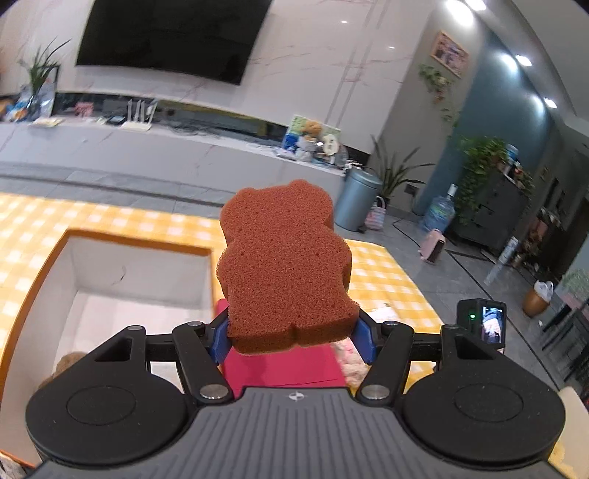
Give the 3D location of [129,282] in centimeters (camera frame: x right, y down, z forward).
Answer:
(-23.4, 4.9, 33.5)

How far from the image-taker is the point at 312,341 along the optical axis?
115 mm

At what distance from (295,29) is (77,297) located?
1952mm

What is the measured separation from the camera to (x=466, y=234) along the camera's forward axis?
2724 millimetres

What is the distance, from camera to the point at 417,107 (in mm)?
2003

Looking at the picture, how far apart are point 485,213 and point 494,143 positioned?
816 mm

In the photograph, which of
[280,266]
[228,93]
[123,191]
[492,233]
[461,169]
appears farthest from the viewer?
[492,233]

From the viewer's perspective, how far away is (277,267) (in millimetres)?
127

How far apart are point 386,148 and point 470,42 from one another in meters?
1.502

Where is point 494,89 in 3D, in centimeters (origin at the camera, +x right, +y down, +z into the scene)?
(213.3, -168.0, 198.0)

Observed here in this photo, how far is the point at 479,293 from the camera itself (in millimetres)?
1903

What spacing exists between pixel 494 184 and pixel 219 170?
2777 millimetres

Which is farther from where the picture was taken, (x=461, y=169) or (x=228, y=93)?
(x=461, y=169)

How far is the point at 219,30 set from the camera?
125.6cm

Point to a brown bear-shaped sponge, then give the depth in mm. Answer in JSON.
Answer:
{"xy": [284, 269], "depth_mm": 126}

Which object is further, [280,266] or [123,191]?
[123,191]

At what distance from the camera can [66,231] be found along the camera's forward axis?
0.861 feet

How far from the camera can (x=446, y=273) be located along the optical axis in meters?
1.957
